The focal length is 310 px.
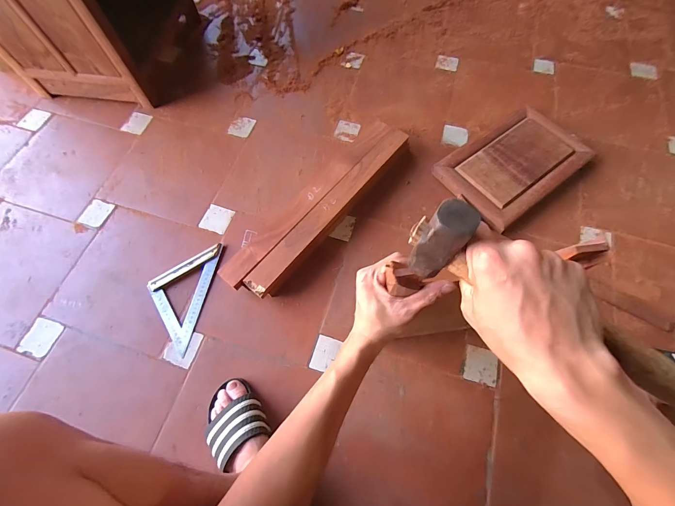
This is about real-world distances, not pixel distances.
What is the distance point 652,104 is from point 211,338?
1.380m

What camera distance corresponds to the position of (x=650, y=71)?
3.187ft

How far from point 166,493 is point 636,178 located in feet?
3.836

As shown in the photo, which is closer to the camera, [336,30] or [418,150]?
[418,150]

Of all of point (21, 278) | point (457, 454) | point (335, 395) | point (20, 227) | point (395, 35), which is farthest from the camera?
point (395, 35)

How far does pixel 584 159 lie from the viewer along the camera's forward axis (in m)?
0.809

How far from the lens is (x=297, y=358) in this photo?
63.6 cm

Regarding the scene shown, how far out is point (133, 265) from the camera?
2.289 feet

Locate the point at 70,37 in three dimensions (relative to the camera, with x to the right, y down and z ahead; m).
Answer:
(-0.670, -0.541, 0.772)

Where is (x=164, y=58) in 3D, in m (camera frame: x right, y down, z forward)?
(-0.563, -0.632, 1.001)

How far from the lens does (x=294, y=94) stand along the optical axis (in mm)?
957

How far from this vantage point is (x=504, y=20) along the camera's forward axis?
108.7cm

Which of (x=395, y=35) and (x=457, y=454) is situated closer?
(x=457, y=454)

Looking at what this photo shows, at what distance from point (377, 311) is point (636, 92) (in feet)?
3.886

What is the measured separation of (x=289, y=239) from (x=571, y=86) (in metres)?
1.002

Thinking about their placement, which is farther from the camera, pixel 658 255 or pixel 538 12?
pixel 538 12

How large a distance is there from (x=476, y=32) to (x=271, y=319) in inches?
45.92

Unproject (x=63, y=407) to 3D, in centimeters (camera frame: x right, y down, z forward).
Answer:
(-50.7, 28.7, 57.1)

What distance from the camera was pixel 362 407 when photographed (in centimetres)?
60.2

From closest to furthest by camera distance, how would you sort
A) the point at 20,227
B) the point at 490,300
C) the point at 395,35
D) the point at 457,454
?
the point at 490,300
the point at 457,454
the point at 20,227
the point at 395,35

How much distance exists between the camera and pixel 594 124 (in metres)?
0.897

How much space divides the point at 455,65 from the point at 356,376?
1.051m

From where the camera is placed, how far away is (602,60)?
1.007m
